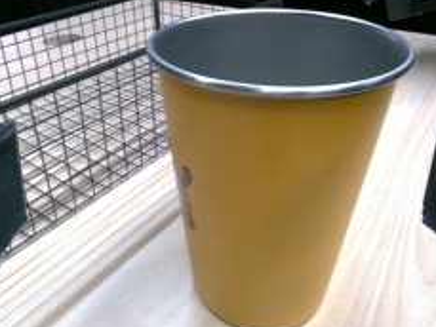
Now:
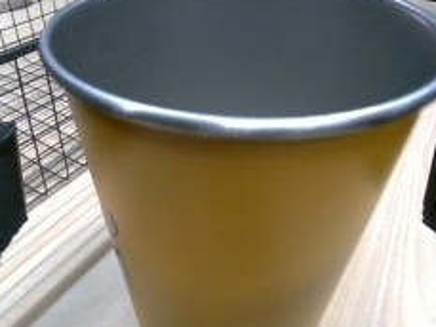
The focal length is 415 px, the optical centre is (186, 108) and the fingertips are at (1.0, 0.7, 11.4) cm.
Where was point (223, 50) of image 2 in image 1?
[256, 65]
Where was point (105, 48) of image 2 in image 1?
[179, 60]
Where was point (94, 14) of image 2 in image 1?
[171, 37]
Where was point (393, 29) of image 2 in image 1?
[377, 45]
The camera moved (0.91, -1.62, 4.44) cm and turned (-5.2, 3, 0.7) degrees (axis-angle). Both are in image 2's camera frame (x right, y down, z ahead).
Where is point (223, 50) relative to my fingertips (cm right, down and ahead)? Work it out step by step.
Same point in image 1: (256, 65)
Lens distortion: small
Corrected for the turn = (256, 65) rotated by (5.2, -3, -0.7) degrees = (234, 26)
Parallax in y = 26 − 50 = -24 px
Pixels from centre = 26 − 108 = -82 px
Depth = (focal length × move down − pixels from centre × move ahead) / parallax = (415 × (-1.62) − (-82) × 4.44) / (-24) = (-672.3 − (-364.08)) / (-24) = -308.22 / (-24) = 12.8 cm
Right of the camera = (x − centre x) × depth / focal length = (223 − 186) × 12.8 / 415 = 1.1 cm
Down from the camera = (y − centre y) × depth / focal length = (50 − 108) × 12.8 / 415 = -1.8 cm
Offset = (right, down, depth) − fingertips = (1.1, -1.8, 12.8) − (1.0, 0.7, 11.4) = (0.1, -2.5, 1.4) cm
Is that point where the fingertips would close? no
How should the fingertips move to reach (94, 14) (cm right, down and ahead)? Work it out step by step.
Same point in image 1: (171, 37)
Lens distortion: small
Corrected for the turn = (171, 37) rotated by (5.2, -3, -0.7) degrees = (148, -2)
Parallax in x = 148 − 94 = 54 px
Pixels from centre = 148 − 186 = -38 px
Depth = (focal length × move right − pixels from centre × move ahead) / parallax = (415 × 0.91 − (-38) × 4.44) / 54 = (377.65 − (-168.72)) / 54 = 546.37 / 54 = 10.1 cm
Right of the camera = (x − centre x) × depth / focal length = (94 − 186) × 10.1 / 415 = -2.2 cm
Down from the camera = (y − centre y) × depth / focal length = (14 − 108) × 10.1 / 415 = -2.3 cm
Offset = (right, down, depth) − fingertips = (-2.2, -2.3, 10.1) − (1.0, 0.7, 11.4) = (-3.2, -3.0, -1.3) cm
Is that point where the fingertips would close? no
